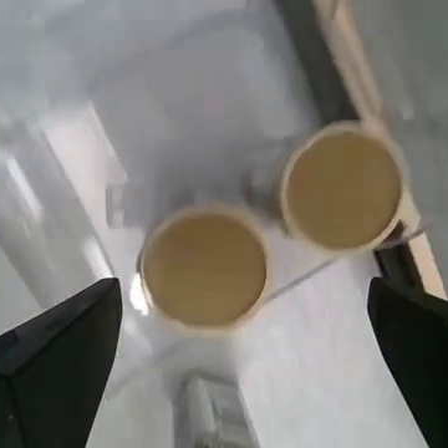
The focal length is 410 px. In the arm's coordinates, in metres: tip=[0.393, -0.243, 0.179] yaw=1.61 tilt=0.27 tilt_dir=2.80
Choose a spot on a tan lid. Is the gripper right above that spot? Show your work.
Tan lid: at (205, 256)
Going straight down, the gripper lands at: (218, 251)
Offset right in the image ≈ -0.005 m
Offset up in the image ≈ -0.002 m
Image right, in the arm's axes = (cos(yaw), sin(yaw)) = (cos(1.61), sin(1.61)) = (-0.039, 0.999)
Image up, in the arm's axes = (-sin(yaw), cos(yaw)) = (-0.999, -0.039)
Move = offset right × image right + offset up × image up = -0.005 × (-0.039, 0.999) + (-0.002) × (-0.999, -0.039) = (0.002, -0.005) m
Goal = tip + move = (0.393, -0.243) + (0.002, -0.005) = (0.395, -0.248) m
Distance to move = √(0.002² + (-0.005)²) = 0.005 m
Lined up (within 0.02 m)? 0.005 < 0.02, so yes
